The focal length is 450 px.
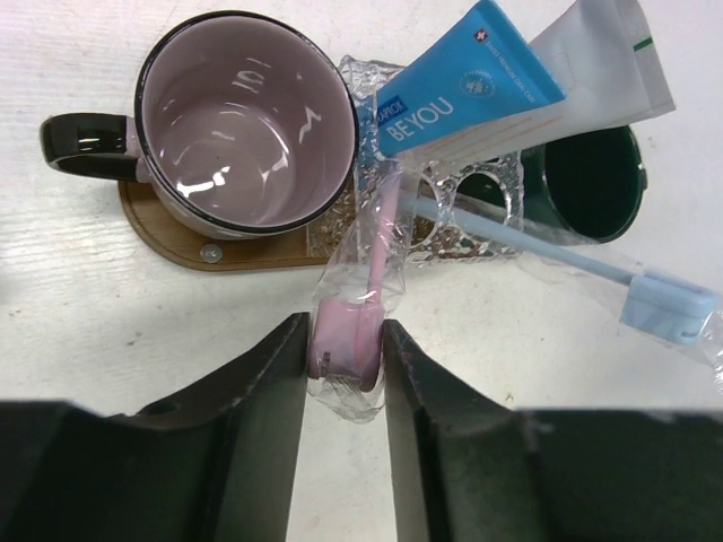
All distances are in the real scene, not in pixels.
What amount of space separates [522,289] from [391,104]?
24.1 cm

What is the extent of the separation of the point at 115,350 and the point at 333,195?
168mm

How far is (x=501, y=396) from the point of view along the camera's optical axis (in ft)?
1.238

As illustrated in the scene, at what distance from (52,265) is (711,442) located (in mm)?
293

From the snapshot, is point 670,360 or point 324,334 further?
point 670,360

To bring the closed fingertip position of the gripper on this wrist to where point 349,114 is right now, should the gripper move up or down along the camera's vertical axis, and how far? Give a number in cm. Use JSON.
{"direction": "up", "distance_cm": 8.9}

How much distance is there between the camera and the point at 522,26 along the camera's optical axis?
39.4cm

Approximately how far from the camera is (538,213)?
254 mm

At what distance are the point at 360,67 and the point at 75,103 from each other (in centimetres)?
16.9

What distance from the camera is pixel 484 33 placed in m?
0.155

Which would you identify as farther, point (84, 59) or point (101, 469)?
point (84, 59)

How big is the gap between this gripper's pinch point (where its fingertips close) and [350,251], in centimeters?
3.0

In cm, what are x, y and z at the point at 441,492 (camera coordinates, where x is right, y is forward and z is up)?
(0.9, 5.1, -2.5)

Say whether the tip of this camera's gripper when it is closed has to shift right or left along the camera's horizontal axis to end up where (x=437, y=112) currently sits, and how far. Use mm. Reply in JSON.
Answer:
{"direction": "right", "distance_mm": 39}

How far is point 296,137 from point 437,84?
0.089 metres

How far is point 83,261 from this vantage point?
25.3 centimetres

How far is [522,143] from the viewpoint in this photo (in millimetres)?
213

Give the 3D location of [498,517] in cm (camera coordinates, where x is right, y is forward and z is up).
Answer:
(1.0, 3.2, -1.8)

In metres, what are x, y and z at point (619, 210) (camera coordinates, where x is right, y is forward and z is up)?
(0.167, 0.282, 0.042)

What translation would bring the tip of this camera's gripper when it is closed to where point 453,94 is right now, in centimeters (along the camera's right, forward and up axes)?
(4.4, 3.1, 9.1)

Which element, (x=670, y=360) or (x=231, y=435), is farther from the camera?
(x=670, y=360)

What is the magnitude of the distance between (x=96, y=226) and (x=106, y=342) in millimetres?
68

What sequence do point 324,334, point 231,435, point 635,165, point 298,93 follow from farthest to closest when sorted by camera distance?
point 635,165 → point 298,93 → point 324,334 → point 231,435

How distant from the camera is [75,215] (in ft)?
0.827

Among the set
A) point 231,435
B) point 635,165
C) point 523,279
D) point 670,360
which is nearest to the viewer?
point 231,435

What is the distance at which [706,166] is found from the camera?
50.6cm

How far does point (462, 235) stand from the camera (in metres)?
0.240
